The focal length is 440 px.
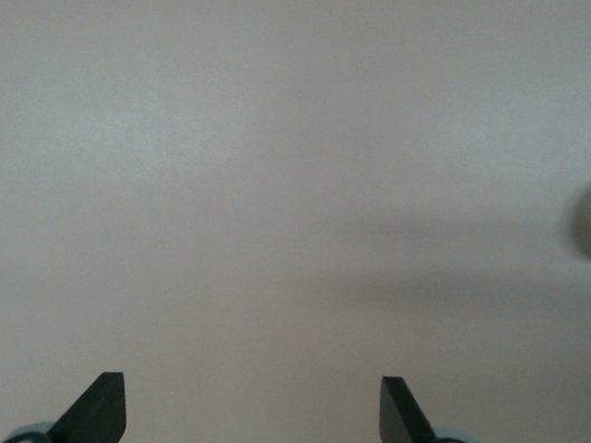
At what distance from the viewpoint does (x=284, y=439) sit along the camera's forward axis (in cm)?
64.9

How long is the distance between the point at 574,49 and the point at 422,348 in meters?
0.462

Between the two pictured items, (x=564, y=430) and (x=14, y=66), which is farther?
(x=564, y=430)

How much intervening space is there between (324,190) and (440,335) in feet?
0.900

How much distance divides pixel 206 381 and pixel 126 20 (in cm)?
52.3

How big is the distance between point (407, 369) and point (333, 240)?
224 mm

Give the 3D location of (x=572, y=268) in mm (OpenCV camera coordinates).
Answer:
(400, 69, 635)

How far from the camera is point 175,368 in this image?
63.4 cm

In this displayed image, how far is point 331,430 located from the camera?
0.649 meters

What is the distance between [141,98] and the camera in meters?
0.596

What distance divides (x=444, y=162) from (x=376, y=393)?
1.155 feet

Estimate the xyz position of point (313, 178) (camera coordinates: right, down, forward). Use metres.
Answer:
(0.025, -0.059, 0.613)

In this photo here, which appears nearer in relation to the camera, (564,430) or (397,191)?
(397,191)

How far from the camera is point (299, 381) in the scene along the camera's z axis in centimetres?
64.1

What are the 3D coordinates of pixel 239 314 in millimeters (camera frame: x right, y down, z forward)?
(-82, 136, 628)

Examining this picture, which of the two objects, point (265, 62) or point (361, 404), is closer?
point (265, 62)

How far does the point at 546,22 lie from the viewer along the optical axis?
60.2 cm

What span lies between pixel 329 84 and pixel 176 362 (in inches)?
17.96

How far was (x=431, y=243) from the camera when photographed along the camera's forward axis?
0.627 meters

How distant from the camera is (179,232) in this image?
61.5cm

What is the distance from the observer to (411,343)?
640 mm
